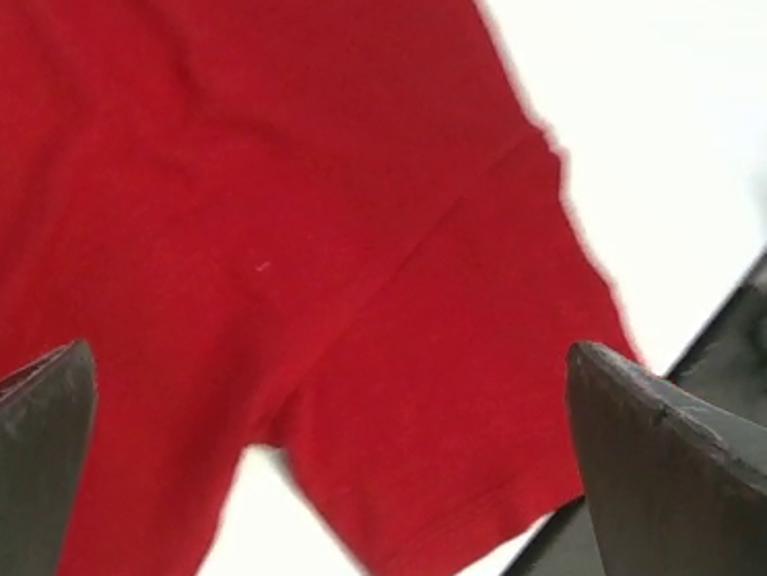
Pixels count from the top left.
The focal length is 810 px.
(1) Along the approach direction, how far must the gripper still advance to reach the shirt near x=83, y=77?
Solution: 20.9 centimetres
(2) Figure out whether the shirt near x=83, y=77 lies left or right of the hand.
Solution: left
